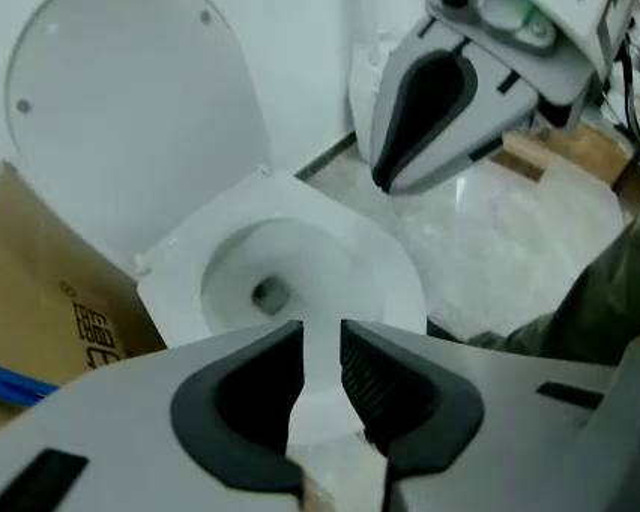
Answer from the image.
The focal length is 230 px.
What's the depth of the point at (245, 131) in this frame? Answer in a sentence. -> Its depth is about 37.4 cm.
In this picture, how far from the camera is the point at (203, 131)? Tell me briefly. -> Looks like 31.9 cm.
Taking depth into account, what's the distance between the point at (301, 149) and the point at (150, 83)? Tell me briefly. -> Estimated: 70.0 cm.
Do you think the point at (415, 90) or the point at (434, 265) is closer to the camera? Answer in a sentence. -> Pretty sure it's the point at (415, 90).
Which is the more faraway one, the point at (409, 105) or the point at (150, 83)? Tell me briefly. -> Farther: the point at (150, 83)
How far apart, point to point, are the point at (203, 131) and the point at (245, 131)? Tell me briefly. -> Just about 8.3 cm.
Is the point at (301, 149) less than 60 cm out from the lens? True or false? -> false
